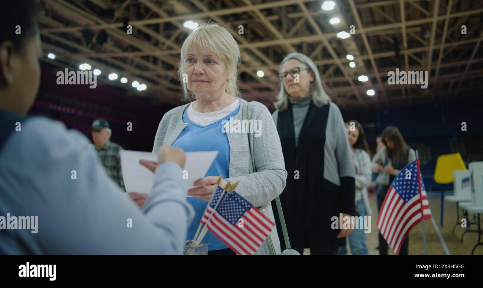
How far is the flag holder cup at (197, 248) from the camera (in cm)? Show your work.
Edges: (183, 247), (207, 248)
True span ≈ 7.8 cm
Span in pixels = √((207 - 183)² + (248 - 247)²) = 24 px
Focal length ≈ 350 px
Depth = focal length × true span / span in pixels = 350 × 7.8 / 24 = 113.8 cm
